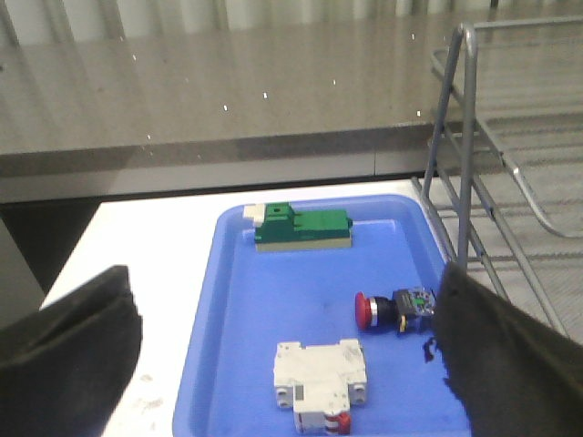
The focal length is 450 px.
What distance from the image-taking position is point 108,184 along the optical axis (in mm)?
661

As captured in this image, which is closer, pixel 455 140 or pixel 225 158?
pixel 455 140

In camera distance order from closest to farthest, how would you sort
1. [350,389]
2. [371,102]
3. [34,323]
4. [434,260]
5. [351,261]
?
1. [34,323]
2. [350,389]
3. [434,260]
4. [351,261]
5. [371,102]

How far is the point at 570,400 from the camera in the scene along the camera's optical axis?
63 mm

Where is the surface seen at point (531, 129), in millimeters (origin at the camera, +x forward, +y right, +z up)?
(431, 229, 66)

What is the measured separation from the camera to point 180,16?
1091 millimetres

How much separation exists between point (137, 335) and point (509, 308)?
0.251 ft

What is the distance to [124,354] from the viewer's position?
0.307 feet

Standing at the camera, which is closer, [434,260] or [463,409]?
[463,409]

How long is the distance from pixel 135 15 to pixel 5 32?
349 millimetres

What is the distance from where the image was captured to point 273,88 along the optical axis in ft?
2.459

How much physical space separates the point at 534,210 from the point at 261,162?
391mm

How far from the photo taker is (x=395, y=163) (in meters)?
0.643

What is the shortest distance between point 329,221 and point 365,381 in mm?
215

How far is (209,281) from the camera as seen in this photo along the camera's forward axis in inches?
18.84

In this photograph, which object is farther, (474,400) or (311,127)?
(311,127)

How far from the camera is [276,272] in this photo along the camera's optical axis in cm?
51.7

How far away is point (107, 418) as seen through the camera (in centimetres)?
8.9

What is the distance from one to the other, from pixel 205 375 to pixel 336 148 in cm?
34.9

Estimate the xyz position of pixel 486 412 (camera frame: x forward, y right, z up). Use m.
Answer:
(0.085, 0.037, -0.040)

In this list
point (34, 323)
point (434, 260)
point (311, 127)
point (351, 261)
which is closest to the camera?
point (34, 323)

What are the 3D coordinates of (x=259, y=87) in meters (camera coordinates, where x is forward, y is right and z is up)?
(0.759, -0.056, 0.188)

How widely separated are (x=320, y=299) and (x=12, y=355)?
0.430 m
